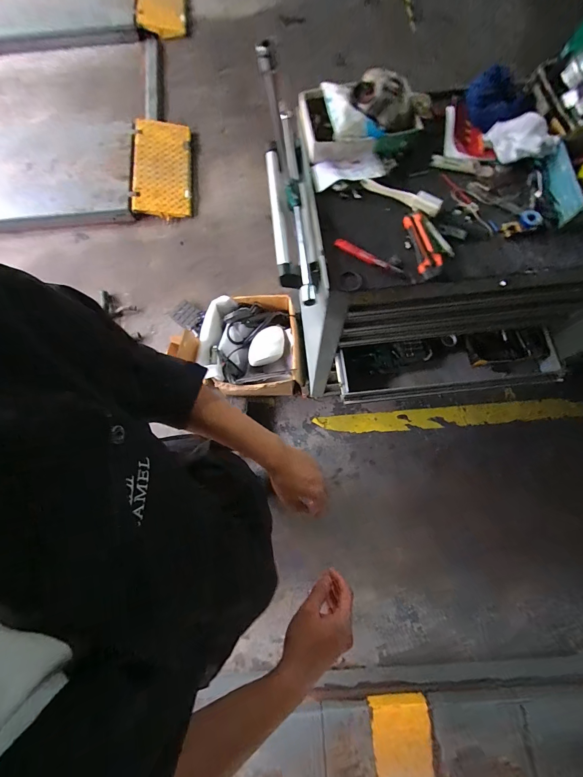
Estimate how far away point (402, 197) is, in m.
0.631
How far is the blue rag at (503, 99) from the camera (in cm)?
65.2
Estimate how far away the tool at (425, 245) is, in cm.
61.4
